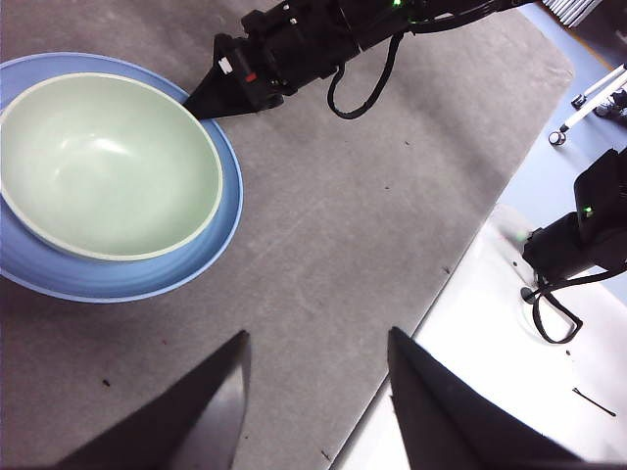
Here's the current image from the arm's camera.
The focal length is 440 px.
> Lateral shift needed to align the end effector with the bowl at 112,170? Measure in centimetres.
15.4 centimetres to the left
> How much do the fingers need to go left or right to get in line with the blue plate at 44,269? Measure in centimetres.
16.5 centimetres to the left
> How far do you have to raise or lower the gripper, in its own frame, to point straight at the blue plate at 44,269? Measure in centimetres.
4.1 centimetres down
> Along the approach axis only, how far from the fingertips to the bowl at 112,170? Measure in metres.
around 0.219 metres
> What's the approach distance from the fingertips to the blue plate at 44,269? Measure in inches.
around 5.4 inches
